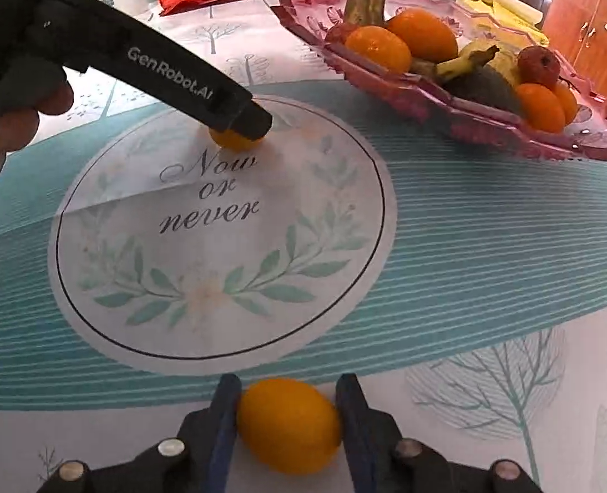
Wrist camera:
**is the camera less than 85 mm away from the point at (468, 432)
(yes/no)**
no

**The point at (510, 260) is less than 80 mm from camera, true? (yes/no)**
no

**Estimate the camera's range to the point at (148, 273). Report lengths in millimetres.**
The point at (148, 273) is at a depth of 151 mm.

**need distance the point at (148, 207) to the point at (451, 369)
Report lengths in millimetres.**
The actual distance between the point at (148, 207) and the point at (451, 369) is close to 173 mm.

